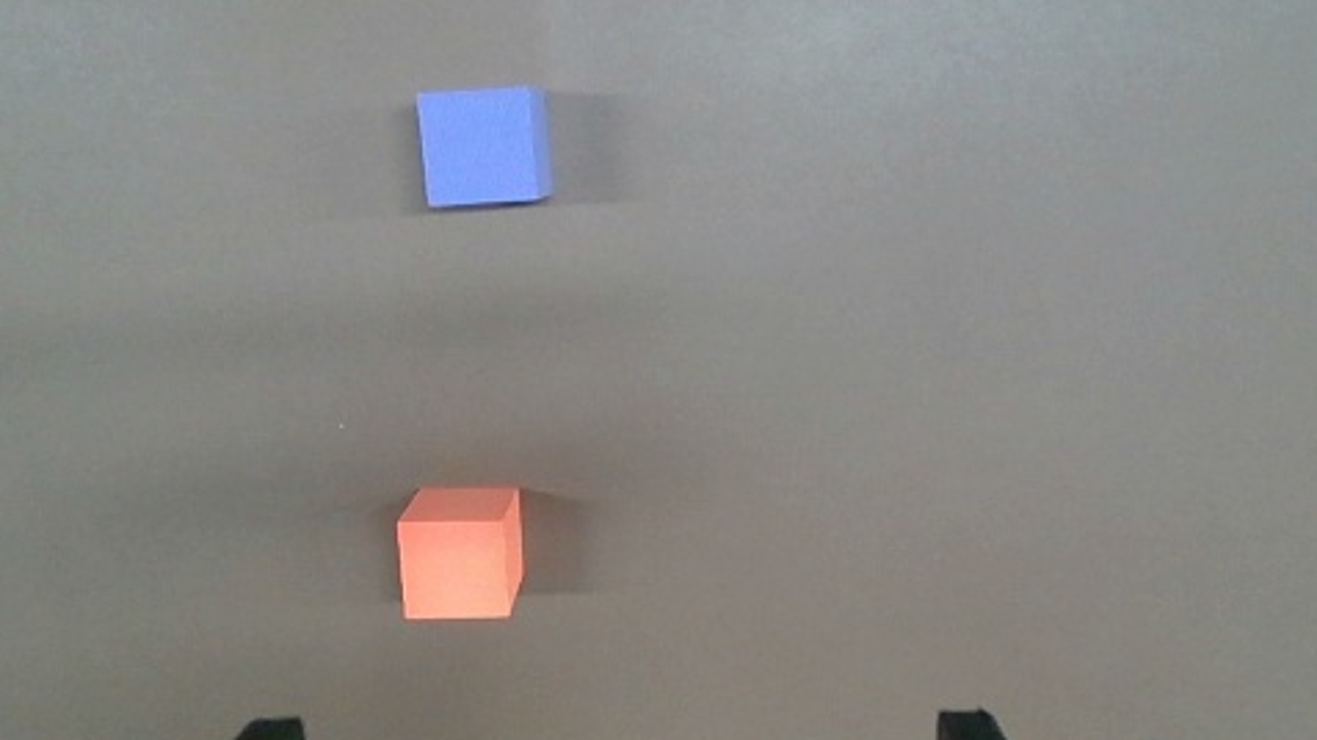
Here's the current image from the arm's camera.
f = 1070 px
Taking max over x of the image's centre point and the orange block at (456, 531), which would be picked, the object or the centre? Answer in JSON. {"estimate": "the centre"}
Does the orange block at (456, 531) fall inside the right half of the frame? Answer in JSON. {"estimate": "no"}
